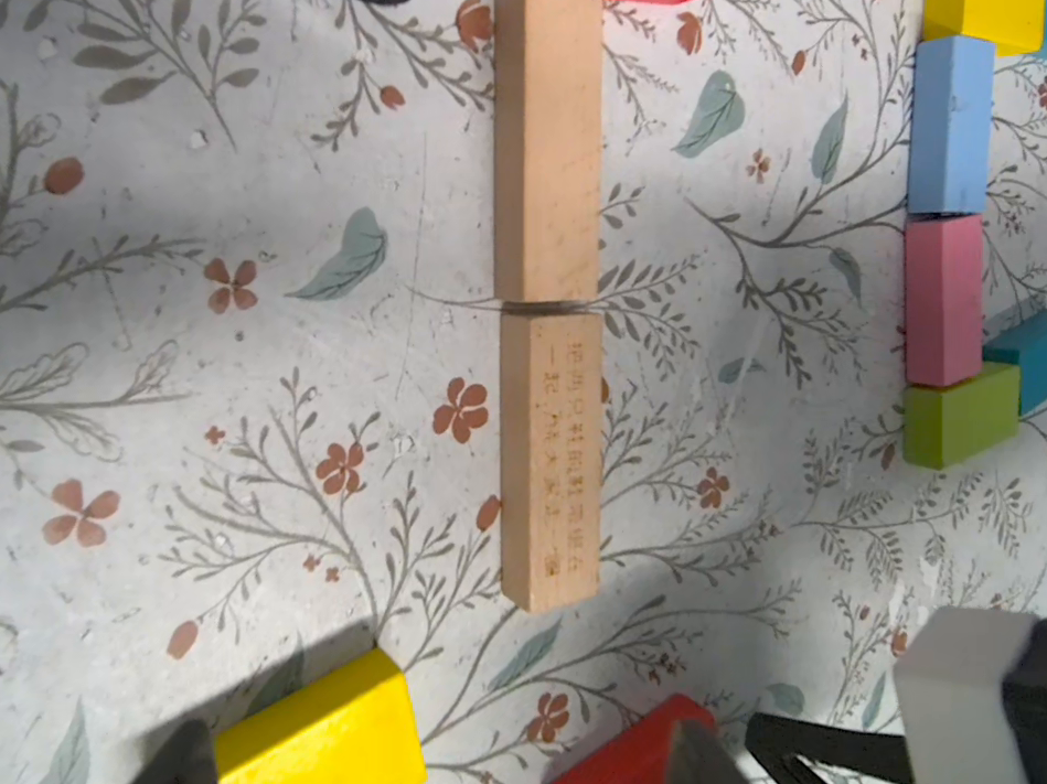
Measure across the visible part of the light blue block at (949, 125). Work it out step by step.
Actual size ≈ 3.1 cm
Endpoints: (911, 123), (991, 128)
Size in pixels = √((991 − 911)² + (128 − 123)²) = 80 px
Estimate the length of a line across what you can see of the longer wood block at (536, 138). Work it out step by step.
Actual size ≈ 2.8 cm
Endpoints: (496, 138), (602, 139)
Size in pixels = √((602 − 496)² + (139 − 138)²) = 106 px
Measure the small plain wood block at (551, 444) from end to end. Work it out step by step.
Actual size ≈ 7.5 cm
Endpoints: (551, 314), (551, 609)
Size in pixels = 609 − 314 = 295 px
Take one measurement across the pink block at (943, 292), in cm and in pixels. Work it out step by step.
Actual size ≈ 6.1 cm
Endpoints: (943, 217), (943, 386)
Size in pixels = 386 − 217 = 169 px
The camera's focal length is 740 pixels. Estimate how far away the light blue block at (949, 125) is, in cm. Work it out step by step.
Distance from the camera = focal length × actual size / size in pixels = 740 × 3.1 / 80 = 28.7 cm
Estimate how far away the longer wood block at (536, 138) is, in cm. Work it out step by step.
Distance from the camera = focal length × actual size / size in pixels = 740 × 2.8 / 106 = 19.5 cm
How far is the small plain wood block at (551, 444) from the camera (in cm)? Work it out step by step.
Distance from the camera = focal length × actual size / size in pixels = 740 × 7.5 / 295 = 18.8 cm
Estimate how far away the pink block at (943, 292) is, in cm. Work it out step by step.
Distance from the camera = focal length × actual size / size in pixels = 740 × 6.1 / 169 = 26.7 cm
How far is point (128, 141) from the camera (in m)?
0.151
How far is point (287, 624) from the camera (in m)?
0.178
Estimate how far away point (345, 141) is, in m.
0.174
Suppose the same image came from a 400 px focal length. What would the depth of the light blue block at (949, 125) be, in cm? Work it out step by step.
Distance from the camera = focal length × actual size / size in pixels = 400 × 3.1 / 80 = 15.5 cm
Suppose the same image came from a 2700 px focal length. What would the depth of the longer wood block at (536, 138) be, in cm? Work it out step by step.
Distance from the camera = focal length × actual size / size in pixels = 2700 × 2.8 / 106 = 71.3 cm
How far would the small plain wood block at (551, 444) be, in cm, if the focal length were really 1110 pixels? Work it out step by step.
Distance from the camera = focal length × actual size / size in pixels = 1110 × 7.5 / 295 = 28.2 cm
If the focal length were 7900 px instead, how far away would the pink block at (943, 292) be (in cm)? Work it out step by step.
Distance from the camera = focal length × actual size / size in pixels = 7900 × 6.1 / 169 = 285.1 cm
